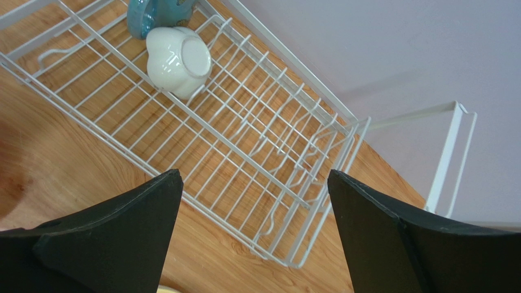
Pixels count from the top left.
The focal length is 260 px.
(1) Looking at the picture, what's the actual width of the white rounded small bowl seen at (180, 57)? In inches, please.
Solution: roughly 3.1in
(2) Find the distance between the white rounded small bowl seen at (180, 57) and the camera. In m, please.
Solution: roughly 0.318m
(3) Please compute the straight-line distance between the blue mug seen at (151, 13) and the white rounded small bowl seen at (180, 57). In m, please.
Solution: roughly 0.071m
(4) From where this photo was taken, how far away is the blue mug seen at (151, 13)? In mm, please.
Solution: roughly 326mm
